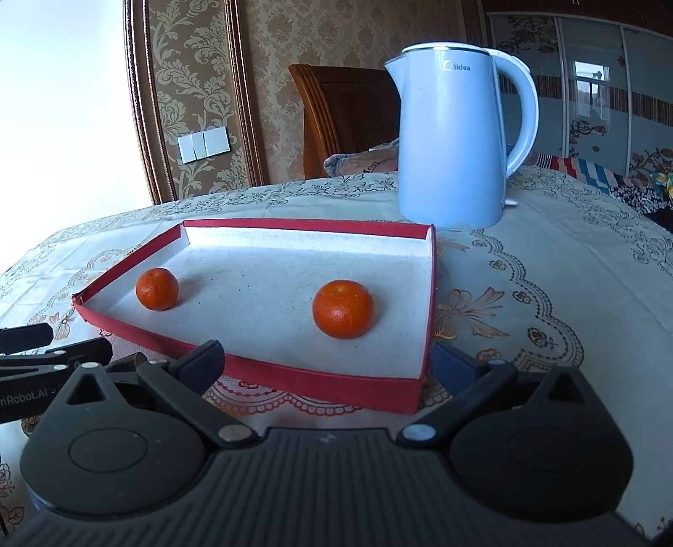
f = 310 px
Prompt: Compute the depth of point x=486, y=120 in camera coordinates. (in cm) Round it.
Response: The depth is 31 cm.

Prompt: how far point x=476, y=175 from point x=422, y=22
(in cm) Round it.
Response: That's roughly 202 cm.

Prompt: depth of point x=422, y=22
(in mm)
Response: 1572 mm or so.

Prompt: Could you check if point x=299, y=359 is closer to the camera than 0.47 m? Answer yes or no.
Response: yes

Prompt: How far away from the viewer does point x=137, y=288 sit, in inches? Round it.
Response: It's about 10 in away.

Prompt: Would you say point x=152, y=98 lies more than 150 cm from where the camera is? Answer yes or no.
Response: no

